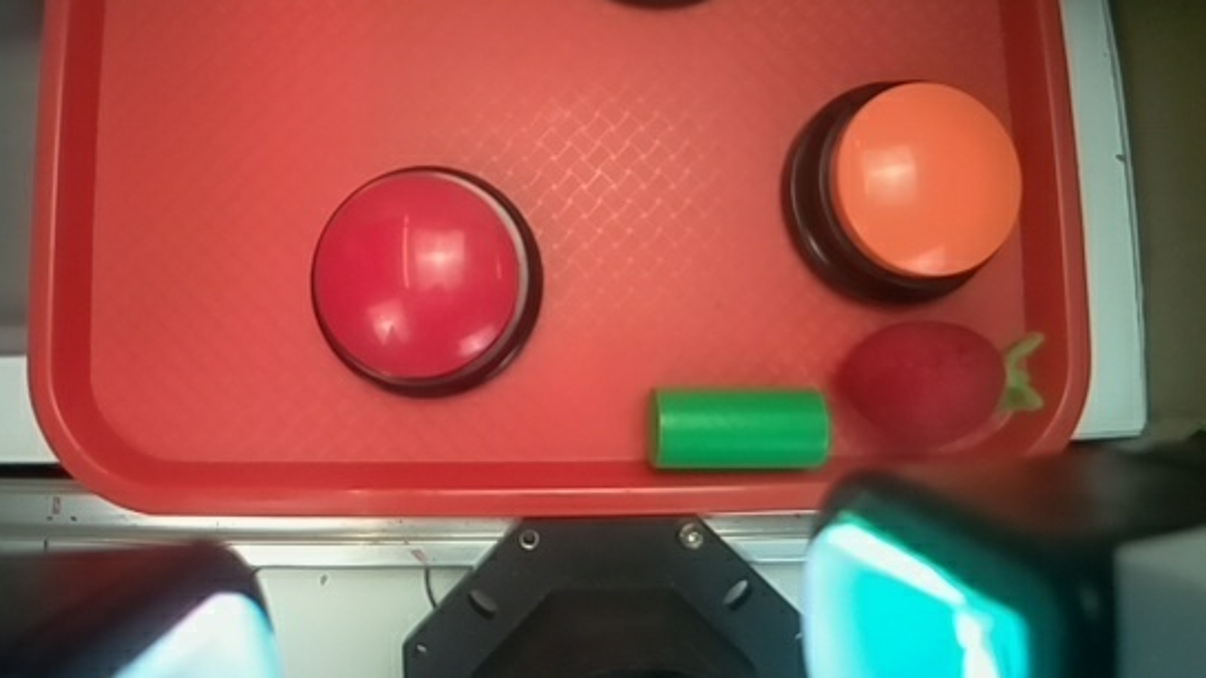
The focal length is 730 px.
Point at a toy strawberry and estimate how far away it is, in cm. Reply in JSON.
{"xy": [926, 383], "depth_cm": 25.9}
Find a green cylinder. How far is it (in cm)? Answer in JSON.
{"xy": [738, 427], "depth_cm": 26.2}
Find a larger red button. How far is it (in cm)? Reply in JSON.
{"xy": [414, 274], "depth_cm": 24.7}
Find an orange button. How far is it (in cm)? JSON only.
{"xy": [922, 182], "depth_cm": 25.3}
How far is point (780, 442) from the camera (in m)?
0.26
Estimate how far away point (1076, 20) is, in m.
0.30
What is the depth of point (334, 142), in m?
0.28
